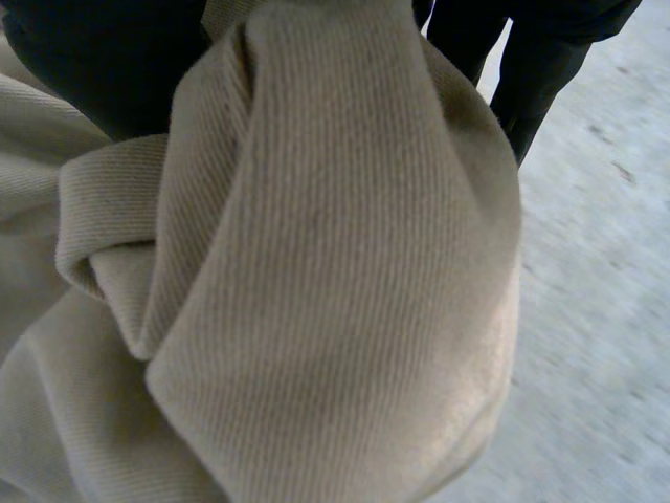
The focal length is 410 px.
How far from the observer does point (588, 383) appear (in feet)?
1.586

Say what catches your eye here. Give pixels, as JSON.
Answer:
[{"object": "tan cloth", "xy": [315, 272]}]

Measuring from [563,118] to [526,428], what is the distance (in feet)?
1.420

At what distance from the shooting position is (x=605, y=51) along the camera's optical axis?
0.643 meters

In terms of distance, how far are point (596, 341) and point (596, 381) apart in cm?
4.9

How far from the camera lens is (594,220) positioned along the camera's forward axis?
55.0 centimetres

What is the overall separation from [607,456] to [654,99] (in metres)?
0.520

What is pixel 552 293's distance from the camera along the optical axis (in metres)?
0.515

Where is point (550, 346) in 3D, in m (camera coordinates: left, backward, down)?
(-0.264, -0.494, 0.118)

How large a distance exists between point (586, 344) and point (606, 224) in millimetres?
168

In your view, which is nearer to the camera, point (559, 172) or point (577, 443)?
point (577, 443)

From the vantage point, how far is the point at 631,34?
2.161 feet

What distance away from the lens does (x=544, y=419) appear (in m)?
0.468

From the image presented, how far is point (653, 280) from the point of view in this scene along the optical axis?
529 millimetres

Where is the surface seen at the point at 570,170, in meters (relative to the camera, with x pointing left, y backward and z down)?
(-0.334, -0.573, -0.109)

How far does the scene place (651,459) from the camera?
18.19 inches

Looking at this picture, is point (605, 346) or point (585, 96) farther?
point (585, 96)
